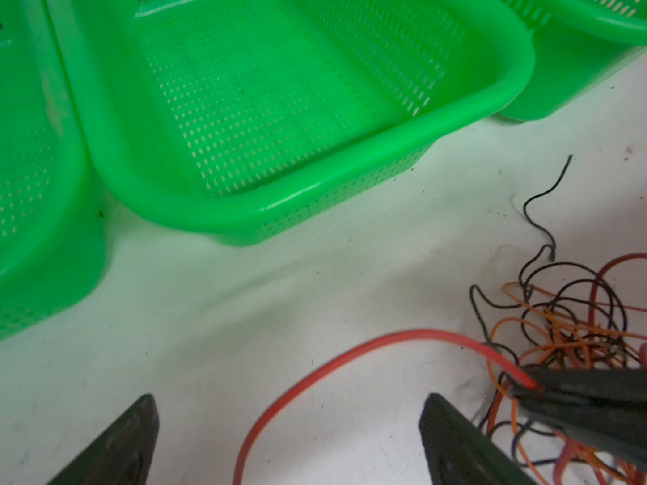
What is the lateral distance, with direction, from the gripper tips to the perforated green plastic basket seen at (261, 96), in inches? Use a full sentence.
Relative to the jaws, the side-to-side position of the perforated green plastic basket seen at (261, 96) is 0.9 in to the left.
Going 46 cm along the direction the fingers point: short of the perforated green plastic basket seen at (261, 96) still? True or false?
False.
